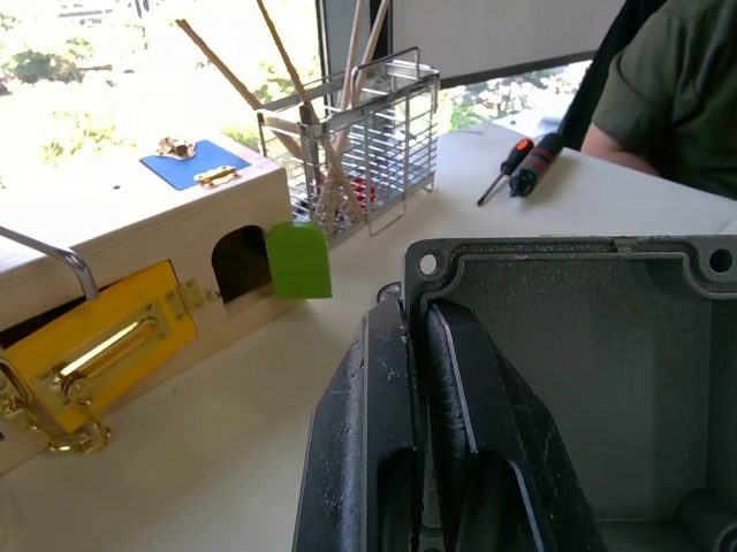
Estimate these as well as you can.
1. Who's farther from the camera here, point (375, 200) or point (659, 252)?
point (375, 200)
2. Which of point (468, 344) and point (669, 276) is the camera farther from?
point (669, 276)
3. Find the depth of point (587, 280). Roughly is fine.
10 cm
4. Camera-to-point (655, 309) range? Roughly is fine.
11 cm
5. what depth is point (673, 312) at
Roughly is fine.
11 cm
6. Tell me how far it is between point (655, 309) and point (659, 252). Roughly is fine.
2 cm
